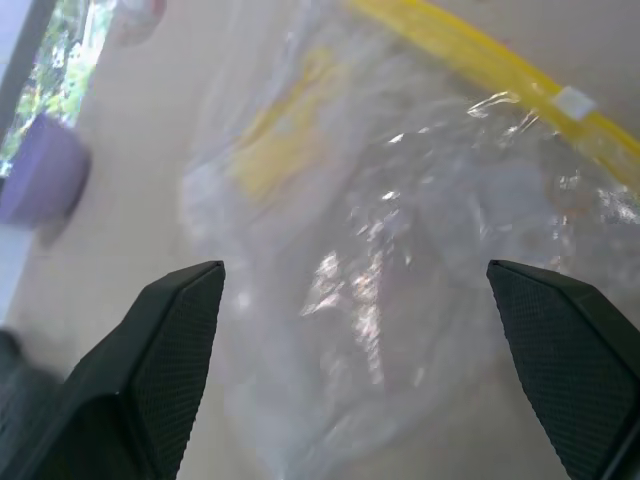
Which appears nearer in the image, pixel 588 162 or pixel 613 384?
pixel 613 384

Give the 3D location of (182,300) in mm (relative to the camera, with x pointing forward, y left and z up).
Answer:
(73, 26, -11)

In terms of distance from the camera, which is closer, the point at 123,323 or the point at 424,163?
the point at 123,323

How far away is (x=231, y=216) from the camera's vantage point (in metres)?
0.187

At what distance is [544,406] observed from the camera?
0.255 feet

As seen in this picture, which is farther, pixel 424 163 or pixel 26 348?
pixel 26 348

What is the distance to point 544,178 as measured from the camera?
0.103 m

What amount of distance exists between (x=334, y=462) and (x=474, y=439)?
4.6cm

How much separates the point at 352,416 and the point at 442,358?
0.114 ft

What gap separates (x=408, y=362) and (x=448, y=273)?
0.094ft

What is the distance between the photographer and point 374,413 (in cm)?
11.6

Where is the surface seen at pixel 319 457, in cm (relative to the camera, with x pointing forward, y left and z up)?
(12.3, 0.1, -7.0)

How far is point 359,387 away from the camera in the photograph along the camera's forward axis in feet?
0.400

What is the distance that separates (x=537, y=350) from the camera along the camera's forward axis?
79mm

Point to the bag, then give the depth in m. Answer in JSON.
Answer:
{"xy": [401, 260], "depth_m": 0.127}

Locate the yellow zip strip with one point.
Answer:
(500, 70)

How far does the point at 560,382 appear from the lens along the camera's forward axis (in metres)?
0.072

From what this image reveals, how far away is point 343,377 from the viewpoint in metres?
0.127

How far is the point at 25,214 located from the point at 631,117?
0.440 metres
